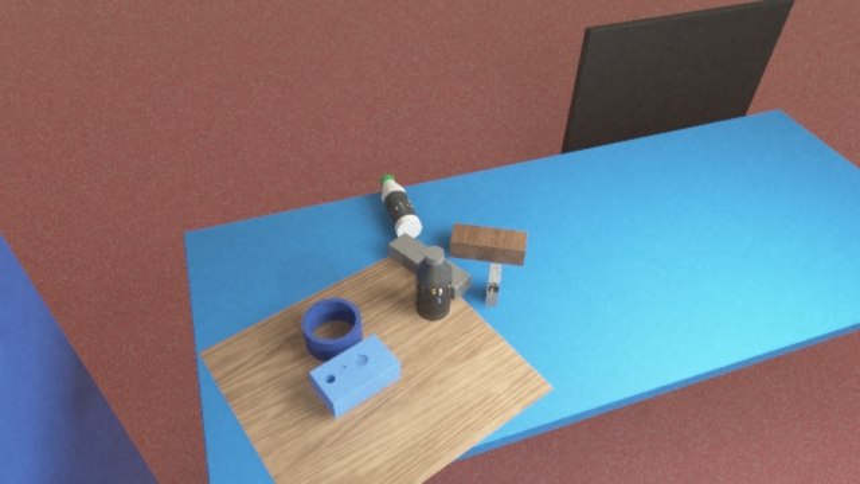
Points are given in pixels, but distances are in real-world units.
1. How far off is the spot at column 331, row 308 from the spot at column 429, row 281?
Approximately 17.1cm
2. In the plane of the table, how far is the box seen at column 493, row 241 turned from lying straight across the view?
Approximately 9°
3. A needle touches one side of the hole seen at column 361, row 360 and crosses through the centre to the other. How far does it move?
Approximately 2.1cm
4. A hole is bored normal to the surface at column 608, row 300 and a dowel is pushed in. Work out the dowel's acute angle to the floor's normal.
Approximately 0°
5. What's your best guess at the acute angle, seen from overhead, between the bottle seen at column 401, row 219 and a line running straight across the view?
Approximately 71°
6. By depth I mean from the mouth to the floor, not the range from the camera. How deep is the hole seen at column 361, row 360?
Approximately 0.5cm
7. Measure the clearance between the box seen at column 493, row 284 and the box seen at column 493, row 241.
Approximately 6.2cm
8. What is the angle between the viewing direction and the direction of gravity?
Approximately 46°
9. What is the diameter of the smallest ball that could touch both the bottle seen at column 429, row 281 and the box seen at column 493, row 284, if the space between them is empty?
Approximately 6.0cm
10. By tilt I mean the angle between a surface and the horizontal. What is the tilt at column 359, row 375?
Approximately 0°
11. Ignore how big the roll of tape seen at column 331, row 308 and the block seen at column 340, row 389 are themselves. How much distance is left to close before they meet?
Approximately 1.0cm
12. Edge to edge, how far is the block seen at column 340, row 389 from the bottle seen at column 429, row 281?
Approximately 9.7cm
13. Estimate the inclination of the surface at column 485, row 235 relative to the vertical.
Approximately 90°
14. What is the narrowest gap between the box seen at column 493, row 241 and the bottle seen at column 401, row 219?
Approximately 6.0cm
